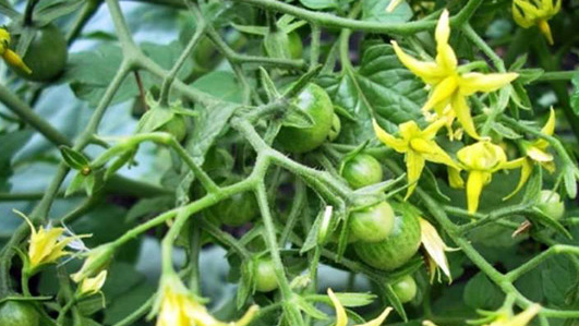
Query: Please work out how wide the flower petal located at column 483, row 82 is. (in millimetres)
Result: 4 millimetres
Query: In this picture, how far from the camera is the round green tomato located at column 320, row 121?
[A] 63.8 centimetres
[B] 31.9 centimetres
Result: B
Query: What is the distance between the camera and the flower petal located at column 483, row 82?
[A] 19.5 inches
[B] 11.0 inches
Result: B
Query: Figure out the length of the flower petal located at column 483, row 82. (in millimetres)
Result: 13 millimetres
